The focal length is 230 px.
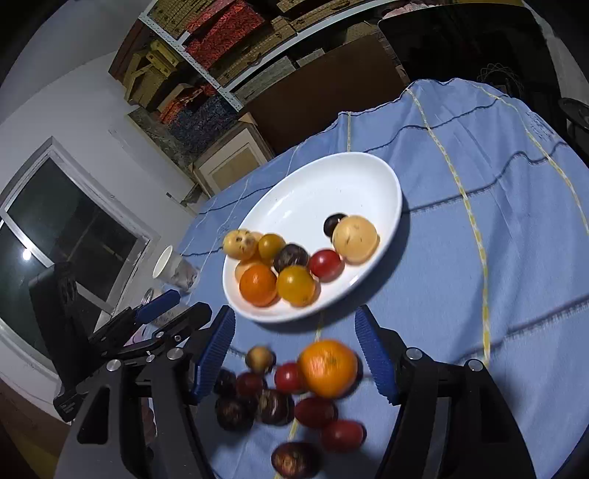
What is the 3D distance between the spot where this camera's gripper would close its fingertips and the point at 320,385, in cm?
6.2

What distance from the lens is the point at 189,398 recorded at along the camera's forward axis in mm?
62

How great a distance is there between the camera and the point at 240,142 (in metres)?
1.231

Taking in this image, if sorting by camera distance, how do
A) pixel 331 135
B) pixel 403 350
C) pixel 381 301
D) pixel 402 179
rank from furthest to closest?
pixel 331 135 → pixel 402 179 → pixel 381 301 → pixel 403 350

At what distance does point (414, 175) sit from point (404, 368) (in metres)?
0.248

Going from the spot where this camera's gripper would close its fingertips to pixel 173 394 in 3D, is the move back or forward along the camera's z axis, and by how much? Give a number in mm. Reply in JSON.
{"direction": "back", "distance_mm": 75}

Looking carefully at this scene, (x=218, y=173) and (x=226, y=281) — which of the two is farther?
(x=218, y=173)

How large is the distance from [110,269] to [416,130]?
5.329 ft

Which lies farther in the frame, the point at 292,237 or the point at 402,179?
the point at 292,237

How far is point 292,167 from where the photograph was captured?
0.466 meters

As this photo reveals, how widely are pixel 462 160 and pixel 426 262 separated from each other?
151 millimetres

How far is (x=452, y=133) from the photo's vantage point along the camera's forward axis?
9.18 inches

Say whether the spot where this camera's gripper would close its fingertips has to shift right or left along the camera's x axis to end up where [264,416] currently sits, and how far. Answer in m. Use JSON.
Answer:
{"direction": "left", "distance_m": 0.029}

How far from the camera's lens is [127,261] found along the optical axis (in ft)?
3.862

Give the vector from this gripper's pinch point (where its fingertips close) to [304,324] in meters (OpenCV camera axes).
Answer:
(0.008, 0.037, 0.093)

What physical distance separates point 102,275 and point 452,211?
1627 mm

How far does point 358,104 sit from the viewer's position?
0.949 metres

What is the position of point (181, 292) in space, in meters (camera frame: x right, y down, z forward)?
(-0.254, 0.090, 0.453)

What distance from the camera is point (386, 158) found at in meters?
0.290

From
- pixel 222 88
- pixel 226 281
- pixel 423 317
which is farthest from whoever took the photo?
pixel 222 88

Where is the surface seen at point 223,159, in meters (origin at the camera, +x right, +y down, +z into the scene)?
(-0.476, -0.600, 1.343)

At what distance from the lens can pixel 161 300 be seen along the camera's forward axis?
0.213m

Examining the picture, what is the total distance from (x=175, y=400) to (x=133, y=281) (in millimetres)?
1485

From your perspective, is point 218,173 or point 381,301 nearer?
point 381,301

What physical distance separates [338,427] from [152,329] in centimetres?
49.0

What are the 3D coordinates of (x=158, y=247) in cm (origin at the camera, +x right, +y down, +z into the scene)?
(-91.6, -2.8, 130.8)

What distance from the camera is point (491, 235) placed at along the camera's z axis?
0.143 m
